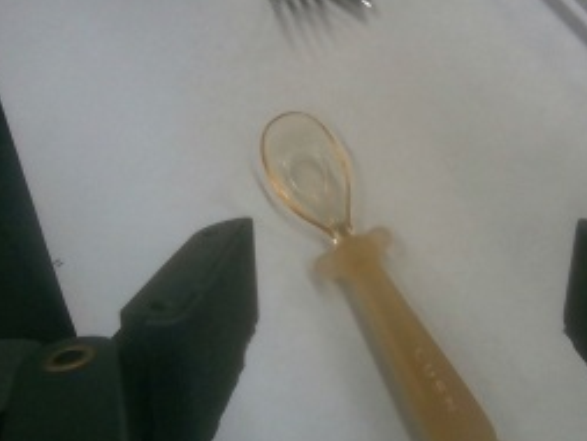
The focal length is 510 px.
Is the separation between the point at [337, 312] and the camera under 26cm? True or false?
true
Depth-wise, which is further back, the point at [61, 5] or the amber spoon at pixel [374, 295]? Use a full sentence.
In terms of distance to the camera, between the point at [61, 5] and the amber spoon at pixel [374, 295] the larger belongs to the point at [61, 5].
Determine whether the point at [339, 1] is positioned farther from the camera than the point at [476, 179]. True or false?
true
